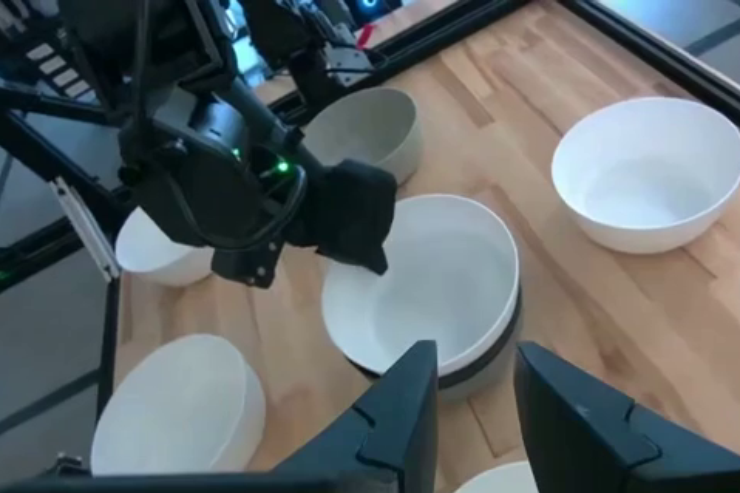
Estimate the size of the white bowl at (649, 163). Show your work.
Real size ~ 16.0 cm
Edges: (574, 219), (728, 122)
Size in pixels = sqrt((728 - 574)**2 + (219 - 122)**2) = 182 px
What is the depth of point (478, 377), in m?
0.387
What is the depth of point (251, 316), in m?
0.570
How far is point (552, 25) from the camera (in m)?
0.705
